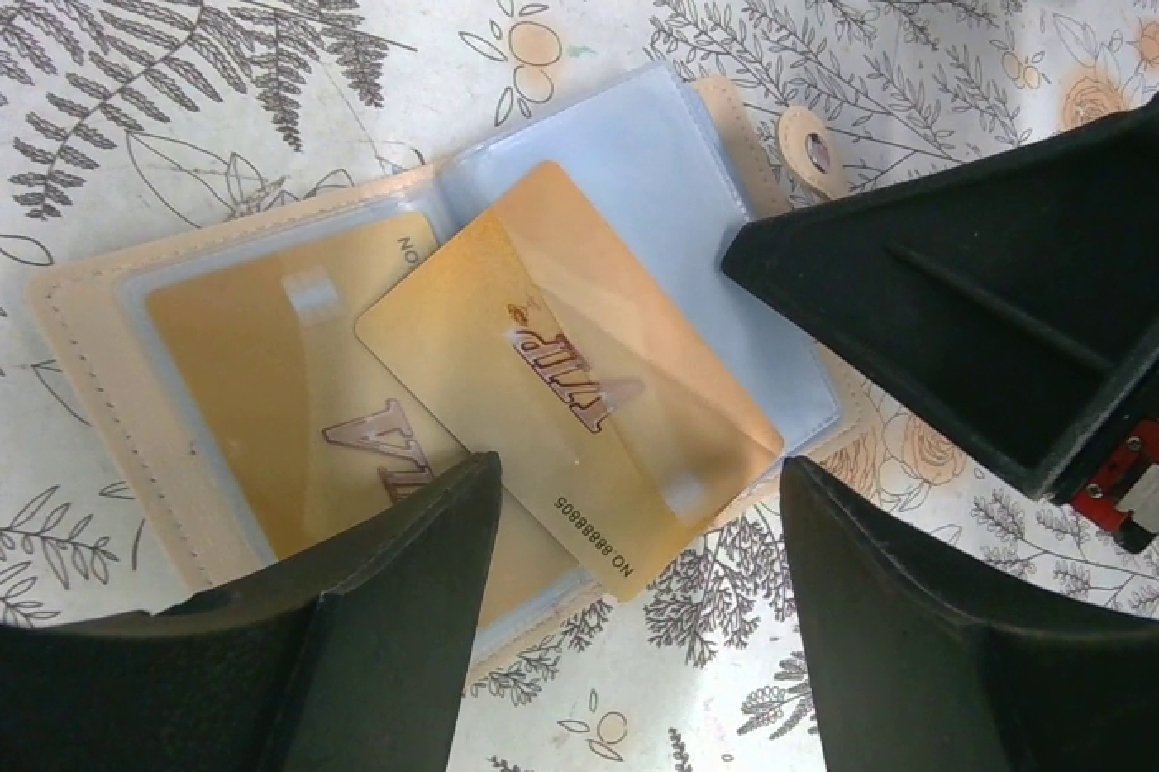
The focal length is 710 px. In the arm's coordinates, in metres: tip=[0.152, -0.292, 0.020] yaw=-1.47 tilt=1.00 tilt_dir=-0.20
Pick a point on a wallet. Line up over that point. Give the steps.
Wallet: at (237, 424)
Where the gripper would land: (624, 469)
Error right in the image ≈ -0.075 m
Error up in the image ≈ 0.010 m
Image right, in the arm's axes = (cos(yaw), sin(yaw)) = (cos(-1.47), sin(-1.47)) = (0.101, -0.995)
Image up, in the arm's axes = (-sin(yaw), cos(yaw)) = (0.995, 0.101)
Move = error right · image right + error up · image up = -0.075 · (0.101, -0.995) + 0.010 · (0.995, 0.101) = (0.002, 0.076) m
Target = tip + move = (0.152, -0.292) + (0.002, 0.076) = (0.154, -0.216) m
Distance to move = √(0.002² + 0.076²) = 0.076 m
Lined up already (within 0.02 m)? 0.076 ≥ 0.02, so no
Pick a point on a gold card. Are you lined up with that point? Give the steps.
Gold card: at (533, 334)
Where the gripper would land: (624, 469)
Error right in the image ≈ -0.021 m
Error up in the image ≈ 0.028 m
Image right, in the arm's axes = (cos(yaw), sin(yaw)) = (cos(-1.47), sin(-1.47)) = (0.101, -0.995)
Image up, in the arm's axes = (-sin(yaw), cos(yaw)) = (0.995, 0.101)
Move = error right · image right + error up · image up = -0.021 · (0.101, -0.995) + 0.028 · (0.995, 0.101) = (0.026, 0.024) m
Target = tip + move = (0.152, -0.292) + (0.026, 0.024) = (0.178, -0.268) m
Distance to move = √(0.026² + 0.024²) = 0.035 m
Lined up (within 0.02 m)? 0.035 ≥ 0.02, so no
